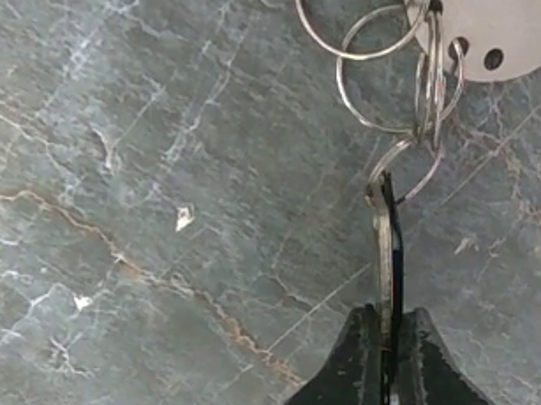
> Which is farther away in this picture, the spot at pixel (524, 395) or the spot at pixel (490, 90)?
spot at pixel (524, 395)
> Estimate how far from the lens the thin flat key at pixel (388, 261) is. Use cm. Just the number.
15.0
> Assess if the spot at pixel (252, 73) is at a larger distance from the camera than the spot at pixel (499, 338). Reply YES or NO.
NO
